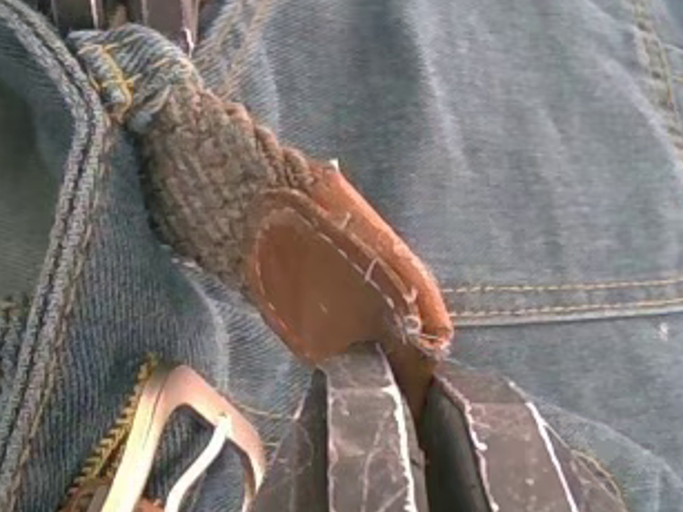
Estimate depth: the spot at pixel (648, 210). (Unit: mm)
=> 256 mm
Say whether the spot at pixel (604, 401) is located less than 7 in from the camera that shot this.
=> no
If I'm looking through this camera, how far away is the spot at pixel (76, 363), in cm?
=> 12.1 cm
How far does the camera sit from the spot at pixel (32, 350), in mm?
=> 119 mm
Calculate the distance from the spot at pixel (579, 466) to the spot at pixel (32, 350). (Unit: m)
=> 0.077 m
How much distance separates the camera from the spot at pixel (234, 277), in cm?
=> 11.5 cm
